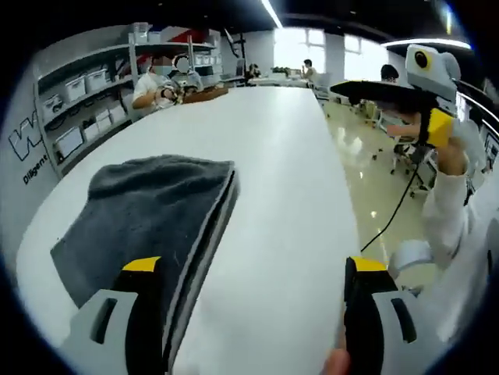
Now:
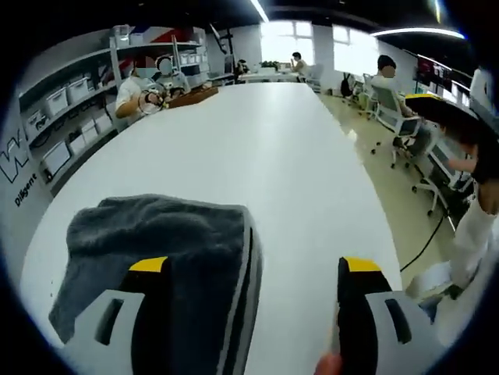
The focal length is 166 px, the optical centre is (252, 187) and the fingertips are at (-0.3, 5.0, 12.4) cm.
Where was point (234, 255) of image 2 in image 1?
[218, 181]
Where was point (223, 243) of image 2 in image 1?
[212, 175]
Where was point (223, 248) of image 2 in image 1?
[211, 177]
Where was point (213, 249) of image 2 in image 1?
[204, 177]
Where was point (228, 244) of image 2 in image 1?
[216, 175]
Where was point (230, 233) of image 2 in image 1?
[219, 171]
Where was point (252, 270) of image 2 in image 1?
[229, 193]
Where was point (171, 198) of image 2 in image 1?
[181, 156]
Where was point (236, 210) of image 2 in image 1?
[226, 163]
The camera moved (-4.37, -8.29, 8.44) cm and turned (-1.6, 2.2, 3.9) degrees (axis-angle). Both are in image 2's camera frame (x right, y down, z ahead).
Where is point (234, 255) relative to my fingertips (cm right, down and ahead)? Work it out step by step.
Same point in image 1: (218, 181)
Lens distortion: too large to triangulate
Depth ≈ 16.3 cm
Right of the camera ≈ -1.9 cm
Down from the camera ≈ 7.2 cm
Offset = (right, down, depth) − fingertips = (-1.9, 7.2, 16.3) − (-0.3, 5.0, 12.4) = (-1.6, 2.2, 3.9) cm
Between the fingers? no
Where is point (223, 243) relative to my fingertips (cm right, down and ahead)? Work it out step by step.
Same point in image 1: (212, 175)
Lens distortion: small
With the camera's turn undone = (212, 175) rotated by (1.6, -2.2, -3.9) degrees = (204, 173)
Parallax in y = 173 − 243 = -70 px
Pixels from centre = 173 − 187 = -14 px
Depth = (focal length × move down − pixels from centre × move ahead) / parallax = (166 × (-8.29) − (-14) × 8.44) / (-70) = (-1376.14 − (-118.16)) / (-70) = -1257.98 / (-70) = 18.0 cm
Right of the camera ≈ -3.4 cm
Down from the camera ≈ 6.4 cm
Offset = (right, down, depth) − fingertips = (-3.4, 6.4, 18.0) − (-0.3, 5.0, 12.4) = (-3.1, 1.4, 5.6) cm
Between the fingers? no
